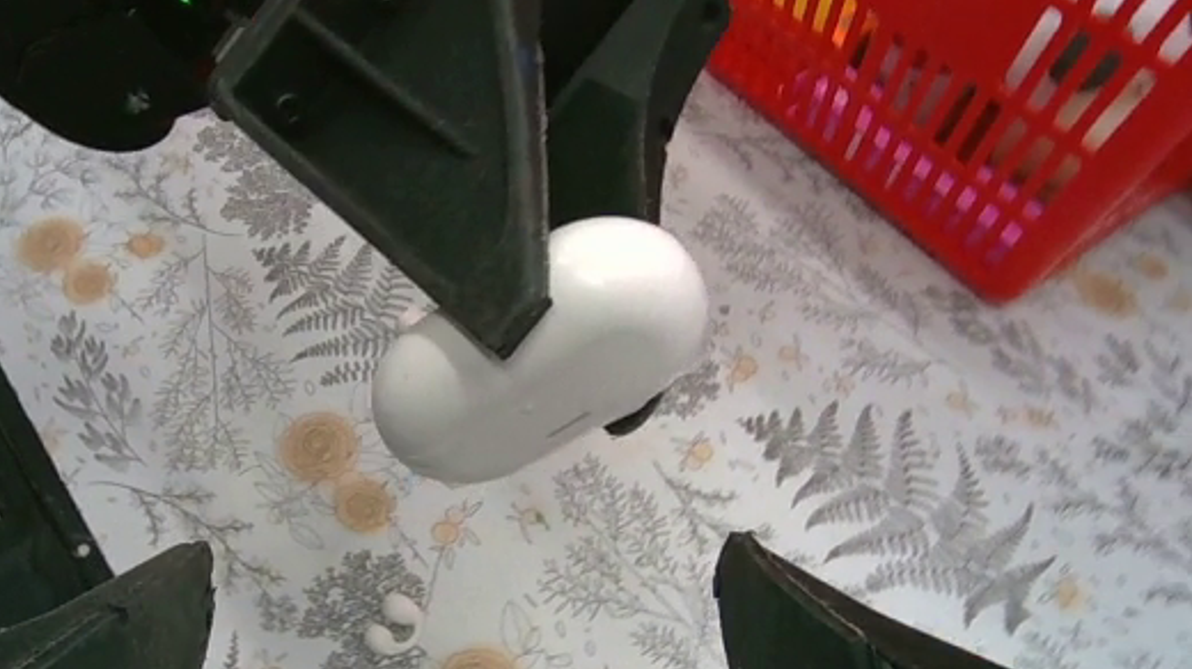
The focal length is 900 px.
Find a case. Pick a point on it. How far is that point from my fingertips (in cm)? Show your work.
Where the fingertips would meet: pixel (464, 561), depth ≈ 14.9 cm
Case: pixel (542, 356), depth ≈ 15.2 cm
Forward = object depth - fingertip depth = 15.2 - 14.9 = 0.3 cm
Right of the fingertips ≈ 1.3 cm
Down from the fingertips ≈ -3.4 cm
Straight-line distance = √(forward² + right² + down²) = √(0.3² + 1.3² + (-3.4)²) = 3.7 cm
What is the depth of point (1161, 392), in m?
0.47
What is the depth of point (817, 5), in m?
0.48
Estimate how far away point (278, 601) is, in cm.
41.6
